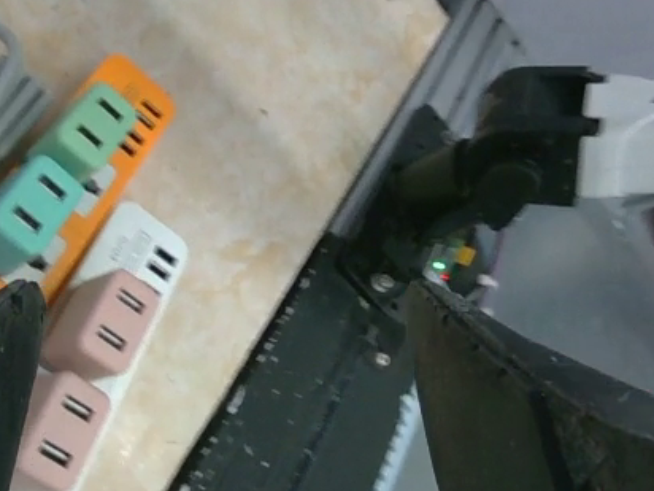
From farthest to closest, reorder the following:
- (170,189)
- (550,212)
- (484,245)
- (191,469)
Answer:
(550,212) > (484,245) > (170,189) > (191,469)

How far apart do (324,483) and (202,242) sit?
161 mm

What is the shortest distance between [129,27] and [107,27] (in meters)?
0.016

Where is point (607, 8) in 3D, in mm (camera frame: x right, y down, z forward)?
(273, -235, 713)

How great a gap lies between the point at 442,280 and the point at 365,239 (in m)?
0.095

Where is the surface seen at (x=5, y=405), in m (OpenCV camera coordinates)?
(-0.058, 0.029, 0.119)

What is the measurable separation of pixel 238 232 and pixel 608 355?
0.446 m

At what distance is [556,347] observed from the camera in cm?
65.0

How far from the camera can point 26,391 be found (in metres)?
0.133

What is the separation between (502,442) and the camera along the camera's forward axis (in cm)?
10.4

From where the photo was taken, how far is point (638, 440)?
74 millimetres

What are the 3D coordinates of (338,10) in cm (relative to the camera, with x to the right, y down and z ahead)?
(0.8, -19.4, 56.4)

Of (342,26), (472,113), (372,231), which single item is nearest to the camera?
(372,231)

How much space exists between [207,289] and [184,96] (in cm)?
12.4

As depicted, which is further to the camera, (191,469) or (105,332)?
(191,469)

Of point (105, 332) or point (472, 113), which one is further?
point (472, 113)

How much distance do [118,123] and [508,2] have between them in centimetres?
56.6

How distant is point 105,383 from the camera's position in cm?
30.8

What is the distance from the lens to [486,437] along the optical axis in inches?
4.33

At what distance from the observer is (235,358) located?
40.2 cm

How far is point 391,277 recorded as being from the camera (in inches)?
19.60

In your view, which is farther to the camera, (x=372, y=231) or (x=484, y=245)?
(x=484, y=245)

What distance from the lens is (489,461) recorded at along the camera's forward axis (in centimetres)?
10.9
